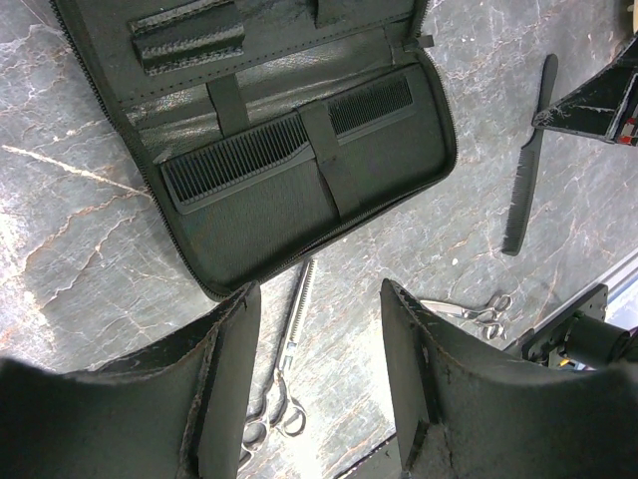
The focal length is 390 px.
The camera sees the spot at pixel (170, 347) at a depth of 8.5 cm.
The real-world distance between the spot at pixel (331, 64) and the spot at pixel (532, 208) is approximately 29.9 cm.
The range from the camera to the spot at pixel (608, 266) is 58.0 cm.
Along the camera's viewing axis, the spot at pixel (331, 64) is 24.8 cm out.
